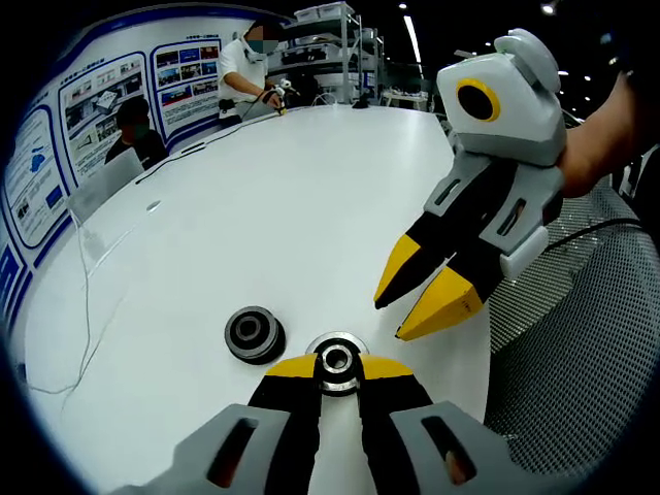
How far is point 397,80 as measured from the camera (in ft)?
13.051

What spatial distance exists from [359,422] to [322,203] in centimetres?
25.2

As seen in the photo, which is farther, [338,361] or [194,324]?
[194,324]

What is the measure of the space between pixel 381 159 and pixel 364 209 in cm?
20.3

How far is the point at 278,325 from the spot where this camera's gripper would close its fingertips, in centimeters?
5.8

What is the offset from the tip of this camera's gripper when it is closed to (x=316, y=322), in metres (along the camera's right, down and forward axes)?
(-0.018, -0.005, 0.048)

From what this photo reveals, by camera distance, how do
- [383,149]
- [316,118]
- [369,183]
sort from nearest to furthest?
1. [369,183]
2. [383,149]
3. [316,118]

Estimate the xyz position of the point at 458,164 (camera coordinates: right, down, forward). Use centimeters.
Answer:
(8.9, -6.4, 13.0)

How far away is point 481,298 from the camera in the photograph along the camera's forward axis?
9.0cm

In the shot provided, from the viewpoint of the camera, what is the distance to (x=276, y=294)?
0.184m

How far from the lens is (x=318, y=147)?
48.9 centimetres

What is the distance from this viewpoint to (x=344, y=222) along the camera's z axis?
255 millimetres

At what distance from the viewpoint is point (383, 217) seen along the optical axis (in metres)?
0.259

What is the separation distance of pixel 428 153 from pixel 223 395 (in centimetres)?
57.1

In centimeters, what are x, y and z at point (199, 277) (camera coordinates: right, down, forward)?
(-14.4, 2.7, 20.0)

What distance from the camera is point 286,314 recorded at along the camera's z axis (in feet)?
0.556

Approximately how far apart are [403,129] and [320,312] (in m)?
0.738

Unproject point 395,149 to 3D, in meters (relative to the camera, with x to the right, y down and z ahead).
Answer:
(0.146, -0.251, 0.470)

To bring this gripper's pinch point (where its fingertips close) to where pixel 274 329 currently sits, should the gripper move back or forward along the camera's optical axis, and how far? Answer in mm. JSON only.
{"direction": "forward", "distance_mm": 24}

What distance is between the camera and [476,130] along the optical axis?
0.095 m

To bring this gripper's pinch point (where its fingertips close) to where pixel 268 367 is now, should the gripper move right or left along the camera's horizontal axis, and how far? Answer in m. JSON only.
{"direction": "left", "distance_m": 0.051}

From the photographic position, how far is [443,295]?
0.093m

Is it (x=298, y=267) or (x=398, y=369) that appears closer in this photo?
(x=398, y=369)

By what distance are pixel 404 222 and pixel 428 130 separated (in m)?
0.659

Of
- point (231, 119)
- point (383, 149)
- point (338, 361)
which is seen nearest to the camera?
point (338, 361)

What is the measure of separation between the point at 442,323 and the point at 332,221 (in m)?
0.186

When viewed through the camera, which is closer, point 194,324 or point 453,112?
point 453,112
